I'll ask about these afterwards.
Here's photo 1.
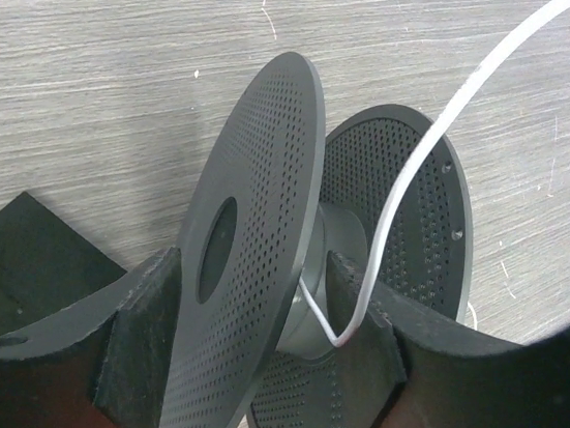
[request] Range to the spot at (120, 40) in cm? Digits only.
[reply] 31.6
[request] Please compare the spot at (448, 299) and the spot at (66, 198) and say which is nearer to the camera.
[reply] spot at (448, 299)
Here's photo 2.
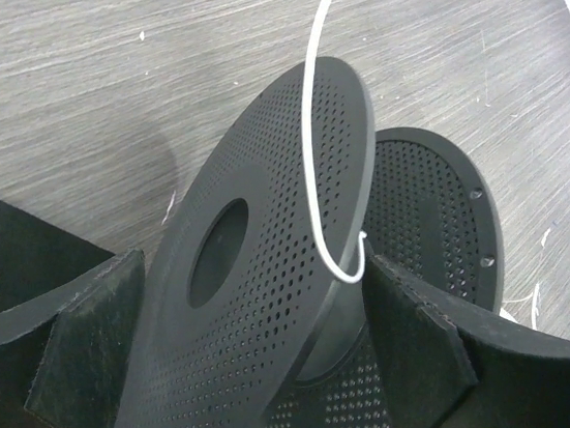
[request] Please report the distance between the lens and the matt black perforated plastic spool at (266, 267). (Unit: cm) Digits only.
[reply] 15.5
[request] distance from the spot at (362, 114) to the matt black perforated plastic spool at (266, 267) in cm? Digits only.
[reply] 6.0
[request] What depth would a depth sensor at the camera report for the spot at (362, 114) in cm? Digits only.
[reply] 14.3
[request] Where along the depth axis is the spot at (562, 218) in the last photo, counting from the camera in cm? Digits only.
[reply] 56.3
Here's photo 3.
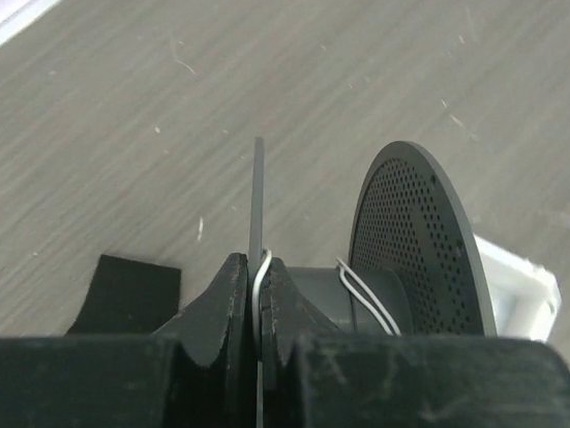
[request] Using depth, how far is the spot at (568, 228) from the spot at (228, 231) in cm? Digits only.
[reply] 36.9
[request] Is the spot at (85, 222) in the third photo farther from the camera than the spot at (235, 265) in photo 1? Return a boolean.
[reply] true
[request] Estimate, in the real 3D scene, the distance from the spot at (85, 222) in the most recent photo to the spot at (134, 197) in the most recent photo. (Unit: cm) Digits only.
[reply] 5.8
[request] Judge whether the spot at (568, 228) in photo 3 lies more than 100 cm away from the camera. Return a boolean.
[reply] false
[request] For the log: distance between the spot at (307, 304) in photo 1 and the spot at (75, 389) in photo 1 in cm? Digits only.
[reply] 14.0
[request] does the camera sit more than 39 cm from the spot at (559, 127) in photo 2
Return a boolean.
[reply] true
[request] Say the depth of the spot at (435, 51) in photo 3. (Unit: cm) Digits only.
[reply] 53.6
